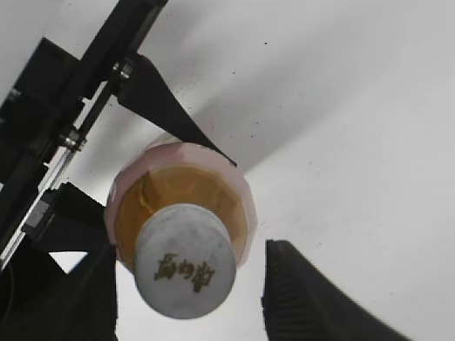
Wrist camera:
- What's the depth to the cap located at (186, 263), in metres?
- 0.111 m.
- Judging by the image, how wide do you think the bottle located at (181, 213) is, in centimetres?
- 5.6 cm.
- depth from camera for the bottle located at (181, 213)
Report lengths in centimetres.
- 11.4 cm.
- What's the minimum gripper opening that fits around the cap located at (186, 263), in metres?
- 0.027 m.
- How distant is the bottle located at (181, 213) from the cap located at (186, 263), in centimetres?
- 1.3 cm.
